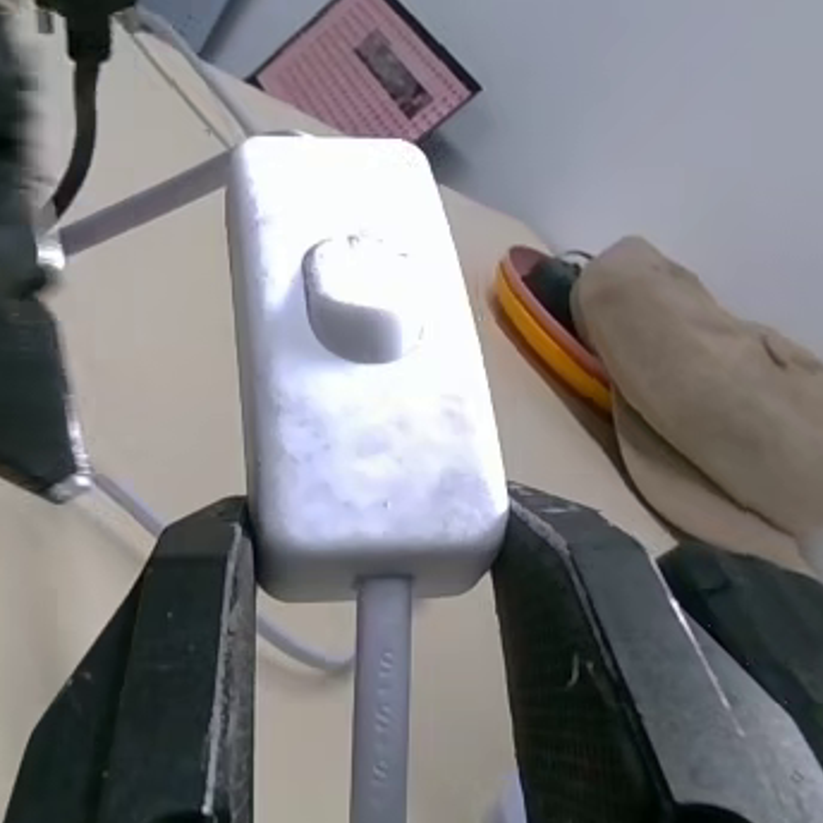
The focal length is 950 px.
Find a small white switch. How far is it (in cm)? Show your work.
Location: (360, 278)
Opposite edges: (307, 299), (417, 299)
Size in the image = 417 - 307 = 110 px
Real size ≈ 1.2 cm
Distance from the camera = focal length * real size / size in the image = 950 * 1.2 / 110 = 10.4 cm
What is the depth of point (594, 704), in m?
0.067
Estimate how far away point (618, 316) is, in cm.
52.7
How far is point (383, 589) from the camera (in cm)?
9.2
